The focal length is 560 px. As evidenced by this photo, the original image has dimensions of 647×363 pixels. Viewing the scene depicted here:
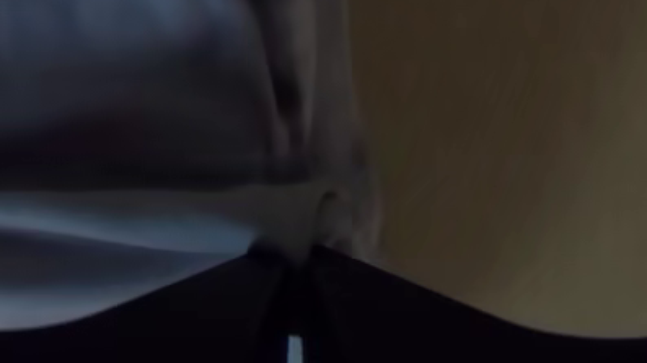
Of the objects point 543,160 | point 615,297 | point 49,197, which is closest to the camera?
point 49,197

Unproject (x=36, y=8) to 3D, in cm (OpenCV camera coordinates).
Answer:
(-8.8, -5.1, 15.0)

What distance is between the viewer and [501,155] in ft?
0.620

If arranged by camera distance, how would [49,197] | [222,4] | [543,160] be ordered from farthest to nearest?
[543,160]
[49,197]
[222,4]

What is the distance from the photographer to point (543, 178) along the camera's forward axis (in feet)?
0.632

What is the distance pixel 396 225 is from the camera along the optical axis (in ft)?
0.644

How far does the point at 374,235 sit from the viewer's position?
19.7 centimetres

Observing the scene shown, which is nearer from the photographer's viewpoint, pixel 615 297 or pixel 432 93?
pixel 432 93

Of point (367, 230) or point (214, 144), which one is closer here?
point (214, 144)

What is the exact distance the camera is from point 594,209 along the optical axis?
198mm

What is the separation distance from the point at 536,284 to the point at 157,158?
0.148m

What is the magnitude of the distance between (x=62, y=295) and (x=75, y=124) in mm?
59

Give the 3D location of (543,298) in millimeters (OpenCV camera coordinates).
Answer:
(88, 49, 210)

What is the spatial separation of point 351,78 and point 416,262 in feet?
0.236

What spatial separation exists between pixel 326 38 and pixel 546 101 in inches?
3.21

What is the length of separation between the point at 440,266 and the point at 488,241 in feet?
0.064

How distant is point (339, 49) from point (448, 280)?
9.6 centimetres

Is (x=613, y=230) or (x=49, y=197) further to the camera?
(x=613, y=230)

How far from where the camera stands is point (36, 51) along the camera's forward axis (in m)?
0.155

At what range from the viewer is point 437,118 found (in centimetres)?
18.4

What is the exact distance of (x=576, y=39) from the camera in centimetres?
17.6

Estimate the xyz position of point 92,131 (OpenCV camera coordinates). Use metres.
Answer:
(-0.072, -0.015, 0.164)

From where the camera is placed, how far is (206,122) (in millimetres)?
164
